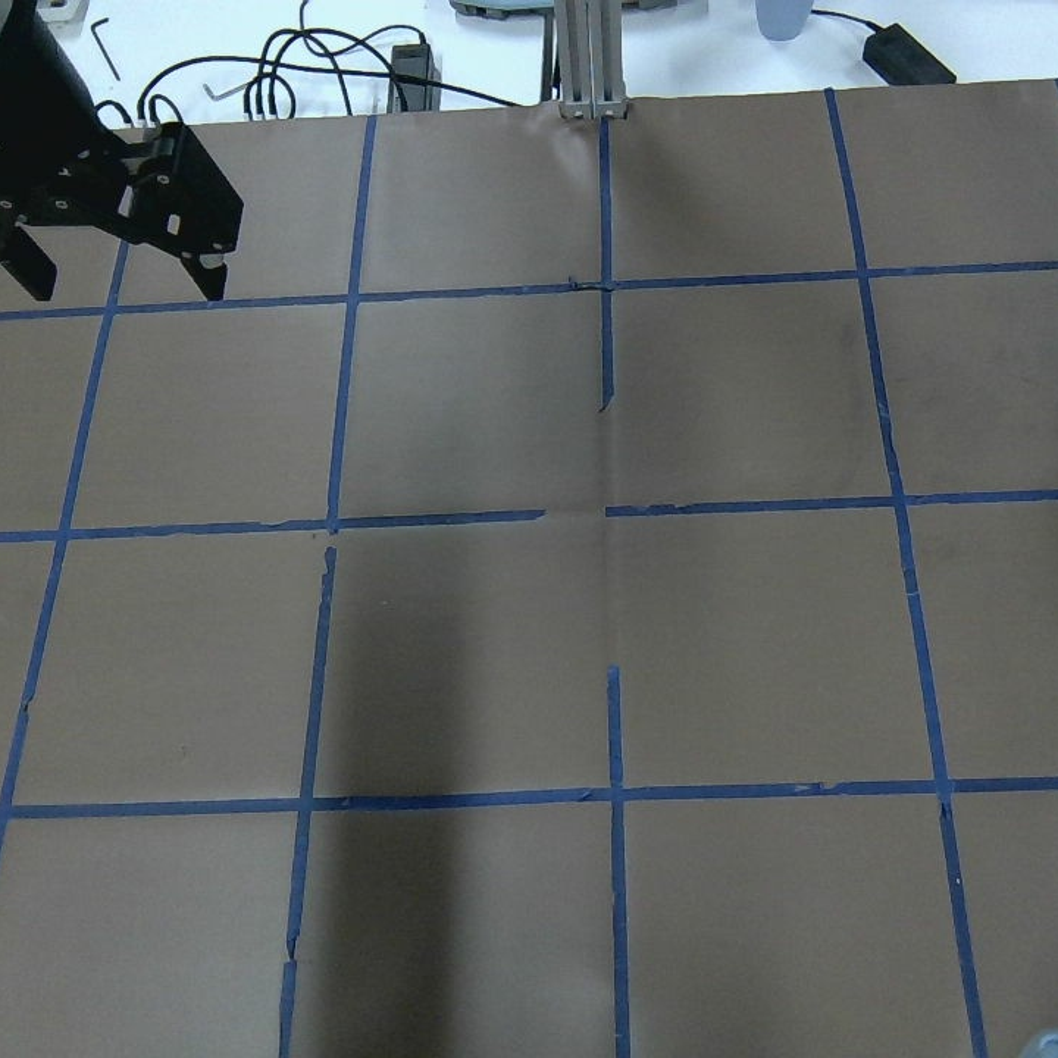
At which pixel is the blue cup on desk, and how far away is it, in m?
(778, 19), 1.184 m
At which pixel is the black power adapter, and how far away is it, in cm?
(889, 50), 117.2 cm
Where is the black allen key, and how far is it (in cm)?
(94, 25), 129.1 cm
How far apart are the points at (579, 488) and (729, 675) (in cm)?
20.9
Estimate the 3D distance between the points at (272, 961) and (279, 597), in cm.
28.6
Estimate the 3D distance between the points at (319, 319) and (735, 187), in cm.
43.1
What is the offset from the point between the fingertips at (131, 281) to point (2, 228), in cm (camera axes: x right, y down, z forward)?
-2.8, -0.7, -6.9
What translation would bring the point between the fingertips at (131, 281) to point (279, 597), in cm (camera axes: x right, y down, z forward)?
-2.2, 18.7, 33.2
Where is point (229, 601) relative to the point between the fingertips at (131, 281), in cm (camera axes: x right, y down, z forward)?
-6.5, 19.1, 33.2
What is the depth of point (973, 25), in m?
1.203
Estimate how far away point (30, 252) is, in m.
0.520
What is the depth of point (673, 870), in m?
0.762
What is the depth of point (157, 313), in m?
0.996
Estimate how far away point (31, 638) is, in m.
0.867
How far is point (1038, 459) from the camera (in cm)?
87.7
